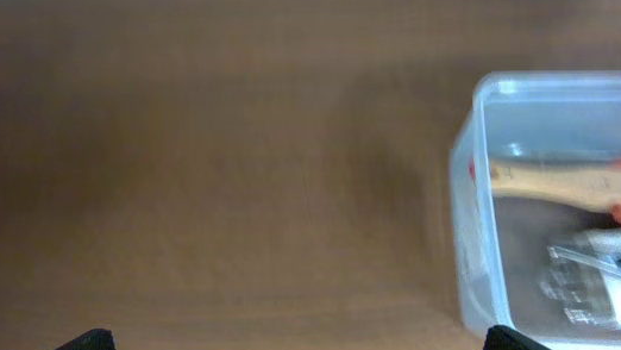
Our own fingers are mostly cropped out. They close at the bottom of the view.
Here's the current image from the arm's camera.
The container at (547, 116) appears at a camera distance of 31.1 centimeters.
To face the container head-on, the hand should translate 20.0 centimeters to the right and 0.5 centimeters up.
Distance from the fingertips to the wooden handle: 33.6 centimeters.
